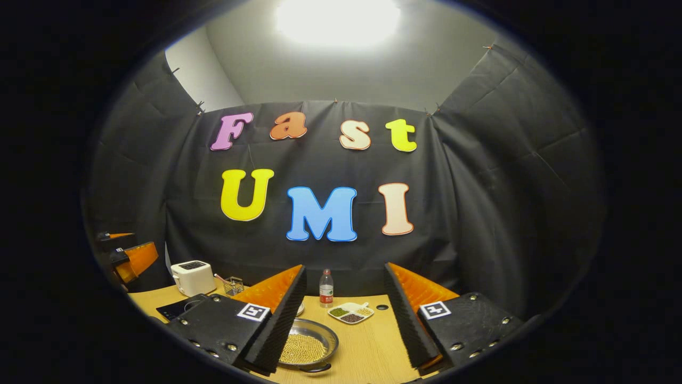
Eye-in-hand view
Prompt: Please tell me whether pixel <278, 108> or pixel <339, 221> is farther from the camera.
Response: Pixel <278, 108> is more distant.

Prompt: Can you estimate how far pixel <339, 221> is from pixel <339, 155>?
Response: approx 40.5 centimeters

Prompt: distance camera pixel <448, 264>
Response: Close to 68.0 centimeters.

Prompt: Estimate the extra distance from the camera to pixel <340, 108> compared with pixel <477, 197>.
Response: by 41.3 centimeters

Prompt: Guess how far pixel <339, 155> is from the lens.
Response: Somewhere near 92.9 centimeters.

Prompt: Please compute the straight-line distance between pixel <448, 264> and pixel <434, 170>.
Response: roughly 60.3 centimeters

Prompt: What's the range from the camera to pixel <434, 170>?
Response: About 89.0 centimeters.

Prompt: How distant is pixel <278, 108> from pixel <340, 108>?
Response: Around 44.0 centimeters.

